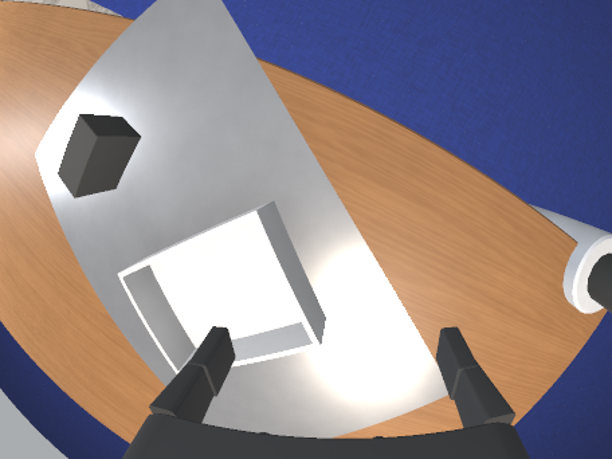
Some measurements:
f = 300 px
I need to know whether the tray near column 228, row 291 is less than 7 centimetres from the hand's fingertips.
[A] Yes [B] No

[B]

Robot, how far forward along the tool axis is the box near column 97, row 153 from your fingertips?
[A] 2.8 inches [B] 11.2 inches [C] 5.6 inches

[A]

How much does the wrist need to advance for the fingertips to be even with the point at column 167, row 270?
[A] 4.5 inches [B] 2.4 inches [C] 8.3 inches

[A]

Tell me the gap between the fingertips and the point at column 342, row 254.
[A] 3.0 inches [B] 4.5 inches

[B]

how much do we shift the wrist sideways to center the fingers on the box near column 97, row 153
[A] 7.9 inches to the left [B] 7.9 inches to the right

[A]

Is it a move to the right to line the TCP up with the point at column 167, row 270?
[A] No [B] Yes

[A]

